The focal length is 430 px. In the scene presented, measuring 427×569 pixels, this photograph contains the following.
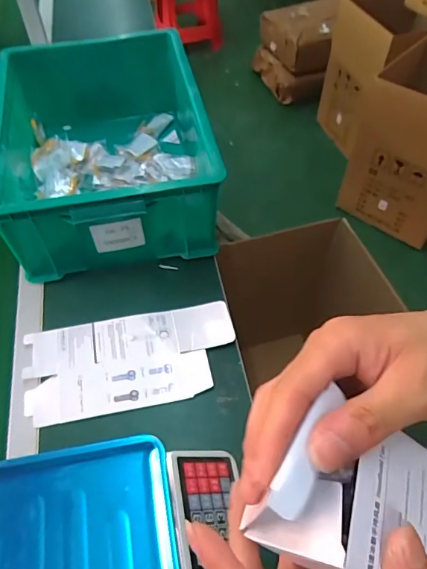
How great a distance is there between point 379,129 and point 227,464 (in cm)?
149.7

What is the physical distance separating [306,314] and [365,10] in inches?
51.26

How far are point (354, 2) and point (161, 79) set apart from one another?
4.483ft

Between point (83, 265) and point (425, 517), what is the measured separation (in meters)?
0.643

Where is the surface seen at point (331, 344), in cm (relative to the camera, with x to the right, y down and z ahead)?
(5.5, 2.9, 20.4)

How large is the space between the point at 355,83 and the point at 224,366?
5.942 feet

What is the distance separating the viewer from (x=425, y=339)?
0.205 metres

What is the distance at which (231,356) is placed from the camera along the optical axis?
645 mm

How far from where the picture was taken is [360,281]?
136.5 cm

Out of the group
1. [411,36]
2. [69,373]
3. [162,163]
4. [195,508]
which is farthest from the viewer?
[411,36]

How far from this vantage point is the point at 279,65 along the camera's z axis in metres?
2.491

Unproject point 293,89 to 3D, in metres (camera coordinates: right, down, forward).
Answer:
(0.412, -1.013, 2.374)

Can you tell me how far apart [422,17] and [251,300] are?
1.379 meters

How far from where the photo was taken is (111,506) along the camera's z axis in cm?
42.6

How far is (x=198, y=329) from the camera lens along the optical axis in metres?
0.668

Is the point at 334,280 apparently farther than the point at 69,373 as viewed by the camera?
Yes

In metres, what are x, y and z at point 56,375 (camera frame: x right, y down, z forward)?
(-0.233, 0.135, 0.617)

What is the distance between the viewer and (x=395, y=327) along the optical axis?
212 millimetres

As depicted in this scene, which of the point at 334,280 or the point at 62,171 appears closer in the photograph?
the point at 62,171

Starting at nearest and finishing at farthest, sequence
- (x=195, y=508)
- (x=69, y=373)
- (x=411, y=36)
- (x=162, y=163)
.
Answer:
1. (x=195, y=508)
2. (x=69, y=373)
3. (x=162, y=163)
4. (x=411, y=36)

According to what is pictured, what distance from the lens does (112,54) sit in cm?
95.1

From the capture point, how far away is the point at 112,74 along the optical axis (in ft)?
3.194

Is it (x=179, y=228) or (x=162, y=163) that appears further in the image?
(x=162, y=163)
